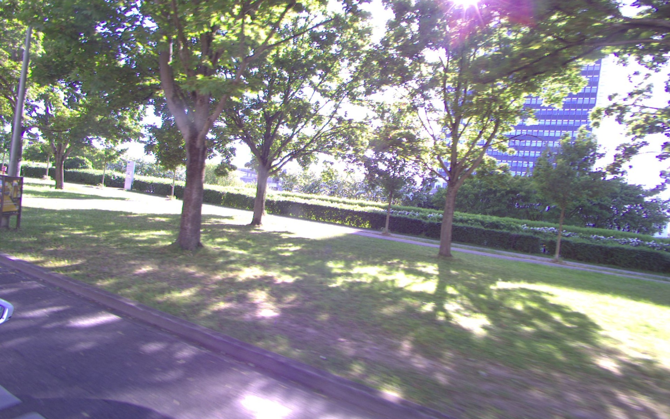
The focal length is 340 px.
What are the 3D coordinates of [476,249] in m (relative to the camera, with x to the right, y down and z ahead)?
(8.67, 1.79, 21.27)

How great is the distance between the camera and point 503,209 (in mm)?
36314

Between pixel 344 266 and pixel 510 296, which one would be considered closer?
pixel 510 296

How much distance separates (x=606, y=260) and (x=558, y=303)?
61.5ft

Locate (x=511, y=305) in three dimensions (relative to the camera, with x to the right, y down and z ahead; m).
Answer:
(3.66, 1.74, 7.19)

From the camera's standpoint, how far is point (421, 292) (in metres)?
7.26

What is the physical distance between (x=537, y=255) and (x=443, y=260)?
42.1ft

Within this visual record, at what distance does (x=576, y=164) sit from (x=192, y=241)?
855 inches

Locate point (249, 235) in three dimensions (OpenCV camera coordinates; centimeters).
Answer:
(-367, 68, 1454)

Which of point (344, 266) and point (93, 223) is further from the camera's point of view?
point (93, 223)

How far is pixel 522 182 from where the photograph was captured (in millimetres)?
36365

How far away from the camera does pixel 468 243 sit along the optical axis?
2483 cm

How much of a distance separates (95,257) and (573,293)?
38.2 ft

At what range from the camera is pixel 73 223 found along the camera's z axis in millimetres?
11000

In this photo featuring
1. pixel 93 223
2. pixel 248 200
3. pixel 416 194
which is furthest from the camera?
pixel 416 194

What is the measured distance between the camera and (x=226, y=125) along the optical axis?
1811cm

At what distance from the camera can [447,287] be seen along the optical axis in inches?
319

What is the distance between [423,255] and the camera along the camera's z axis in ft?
49.3

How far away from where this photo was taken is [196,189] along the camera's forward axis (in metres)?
8.18

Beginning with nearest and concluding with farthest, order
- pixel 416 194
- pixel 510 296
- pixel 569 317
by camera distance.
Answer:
pixel 569 317 → pixel 510 296 → pixel 416 194

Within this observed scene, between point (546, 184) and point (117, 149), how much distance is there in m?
37.7

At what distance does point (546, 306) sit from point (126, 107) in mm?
12796

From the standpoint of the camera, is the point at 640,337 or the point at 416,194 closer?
the point at 640,337
